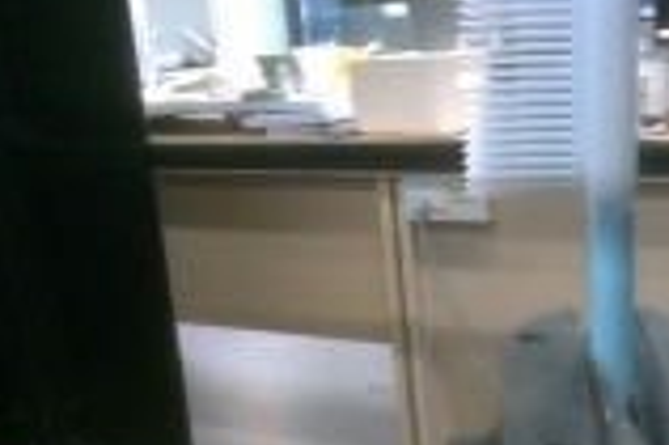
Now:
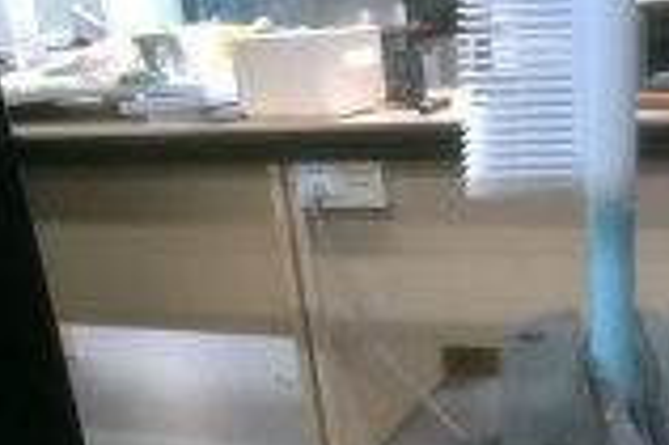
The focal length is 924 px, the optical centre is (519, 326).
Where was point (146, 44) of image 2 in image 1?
[267, 64]
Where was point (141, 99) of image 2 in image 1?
[259, 115]
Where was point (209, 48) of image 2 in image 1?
[326, 69]
